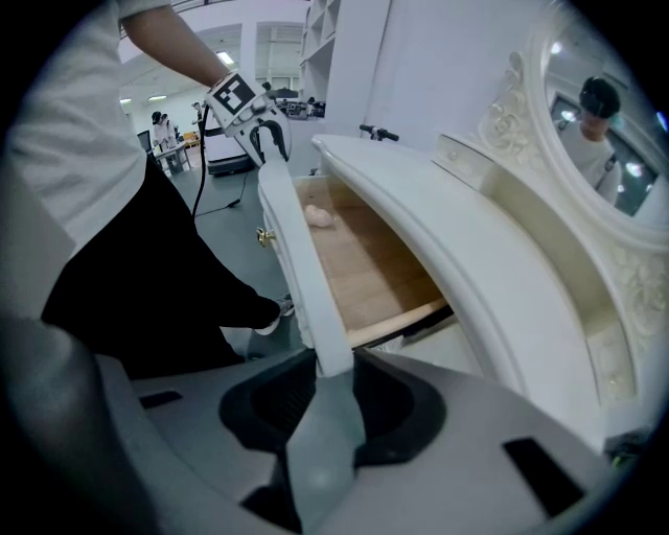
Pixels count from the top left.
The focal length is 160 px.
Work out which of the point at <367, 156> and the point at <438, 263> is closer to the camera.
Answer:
the point at <438, 263>
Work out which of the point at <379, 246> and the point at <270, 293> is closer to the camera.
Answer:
the point at <379, 246>
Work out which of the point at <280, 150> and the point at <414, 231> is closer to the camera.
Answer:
the point at <414, 231>
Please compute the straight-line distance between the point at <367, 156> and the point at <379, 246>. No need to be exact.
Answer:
0.17 metres
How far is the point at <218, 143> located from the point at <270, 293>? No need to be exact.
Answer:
2.06 metres
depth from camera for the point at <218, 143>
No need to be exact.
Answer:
1.36 metres
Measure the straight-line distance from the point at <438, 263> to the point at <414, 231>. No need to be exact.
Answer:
0.04 metres
